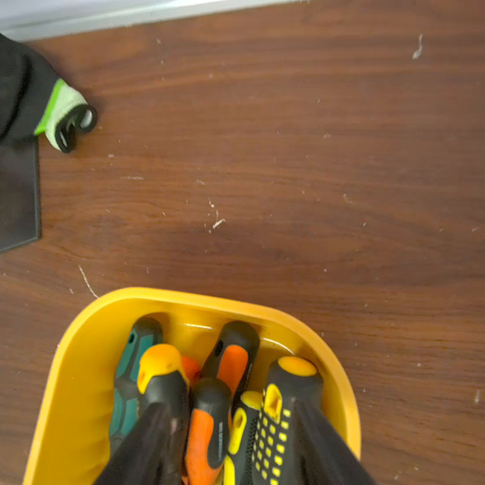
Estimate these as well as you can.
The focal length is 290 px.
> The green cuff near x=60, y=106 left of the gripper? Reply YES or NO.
YES
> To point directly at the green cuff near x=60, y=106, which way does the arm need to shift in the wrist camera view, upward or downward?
up
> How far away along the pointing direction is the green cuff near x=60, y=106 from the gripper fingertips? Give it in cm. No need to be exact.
24 cm
